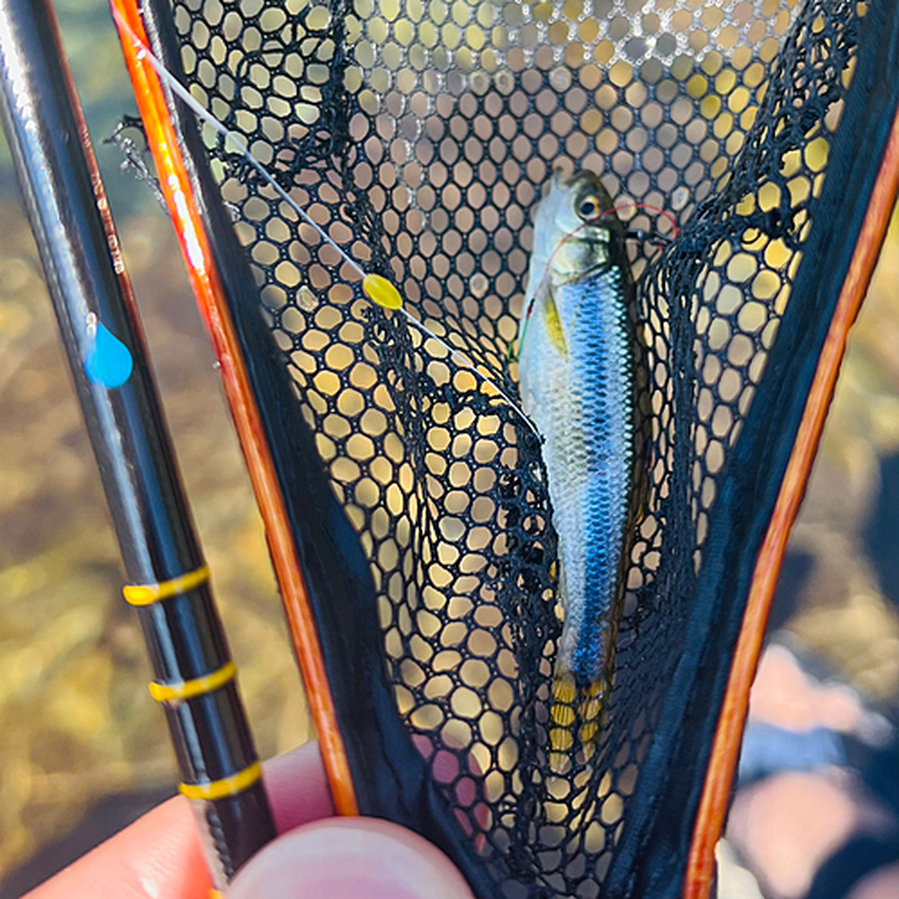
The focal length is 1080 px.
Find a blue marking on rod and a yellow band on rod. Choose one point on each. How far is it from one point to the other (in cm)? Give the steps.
Blue marking on rod: at (106, 356), depth ≈ 15.5 cm
Yellow band on rod: at (164, 588), depth ≈ 15.9 cm
Gap across the image ≈ 3.4 cm
Depth gap = 15.9 - 15.5 = 0.4 cm
Total distance = sqrt(gap across the image^2 + depth gap^2) = sqrt(3.4^2 + 0.4^2) = 3.4 cm
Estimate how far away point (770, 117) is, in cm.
17.9
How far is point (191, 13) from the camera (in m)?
0.173
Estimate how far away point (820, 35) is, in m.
0.181
